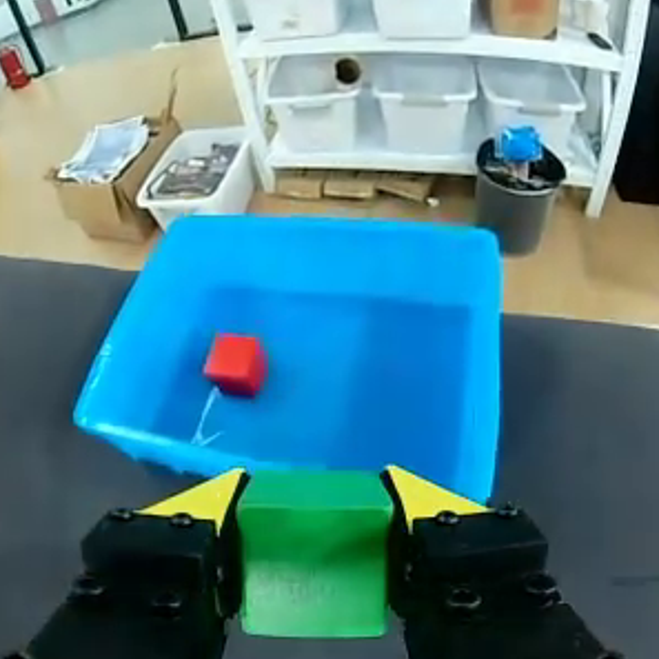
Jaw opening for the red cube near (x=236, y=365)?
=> 37mm.
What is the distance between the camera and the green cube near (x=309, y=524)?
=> 88mm.
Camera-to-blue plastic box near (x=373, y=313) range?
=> 330mm.
